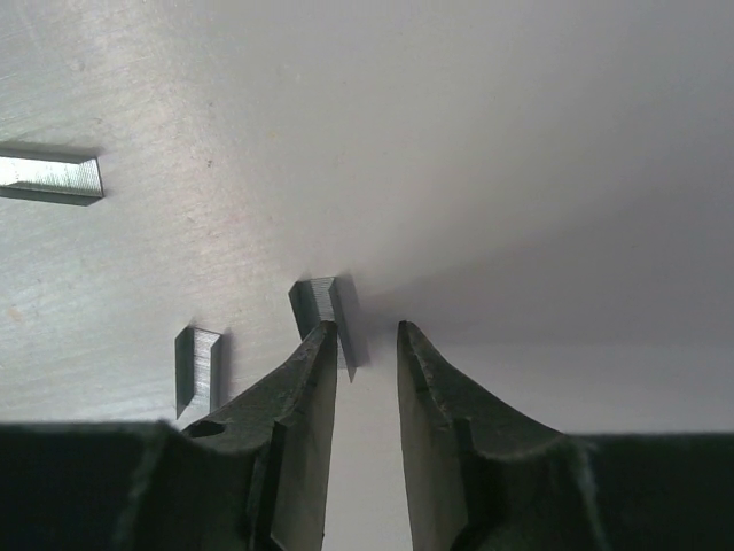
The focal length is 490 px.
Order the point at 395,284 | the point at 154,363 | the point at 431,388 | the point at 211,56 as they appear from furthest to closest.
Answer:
the point at 154,363
the point at 395,284
the point at 211,56
the point at 431,388

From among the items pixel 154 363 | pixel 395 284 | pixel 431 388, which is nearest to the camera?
pixel 431 388

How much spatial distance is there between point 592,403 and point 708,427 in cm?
3.5

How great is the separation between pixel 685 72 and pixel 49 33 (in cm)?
15.5

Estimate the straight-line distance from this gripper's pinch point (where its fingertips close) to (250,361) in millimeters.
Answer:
43

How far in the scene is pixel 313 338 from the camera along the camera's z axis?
0.125 metres

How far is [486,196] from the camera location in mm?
128

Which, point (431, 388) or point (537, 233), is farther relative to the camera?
point (537, 233)

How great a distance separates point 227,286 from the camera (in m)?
0.153

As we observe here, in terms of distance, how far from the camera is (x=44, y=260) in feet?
0.526

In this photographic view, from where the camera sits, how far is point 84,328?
17.1 centimetres

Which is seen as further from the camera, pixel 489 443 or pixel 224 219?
pixel 224 219

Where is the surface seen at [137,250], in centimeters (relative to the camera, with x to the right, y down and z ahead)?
(-7.1, -0.8, 15.3)

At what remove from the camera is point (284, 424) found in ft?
0.249

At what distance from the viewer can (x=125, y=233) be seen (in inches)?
5.93

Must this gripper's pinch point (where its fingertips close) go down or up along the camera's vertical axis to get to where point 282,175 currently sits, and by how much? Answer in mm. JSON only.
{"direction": "up", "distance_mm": 44}

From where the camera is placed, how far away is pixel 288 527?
0.060m

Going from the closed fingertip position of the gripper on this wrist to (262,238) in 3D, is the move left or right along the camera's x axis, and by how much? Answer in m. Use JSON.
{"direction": "left", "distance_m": 0.030}

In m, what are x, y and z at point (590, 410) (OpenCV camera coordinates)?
(0.070, 0.042, 0.152)

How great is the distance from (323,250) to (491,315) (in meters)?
0.052

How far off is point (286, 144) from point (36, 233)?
0.296ft

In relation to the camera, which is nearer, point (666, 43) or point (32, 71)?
point (666, 43)

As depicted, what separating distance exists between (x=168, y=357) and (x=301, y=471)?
123 millimetres

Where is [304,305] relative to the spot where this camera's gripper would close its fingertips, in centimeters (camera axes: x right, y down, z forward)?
(-1.9, -0.8, 0.2)

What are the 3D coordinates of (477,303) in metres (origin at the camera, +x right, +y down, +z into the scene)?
(0.032, 0.008, 0.142)

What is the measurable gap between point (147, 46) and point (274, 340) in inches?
3.55

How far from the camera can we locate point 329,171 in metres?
0.132
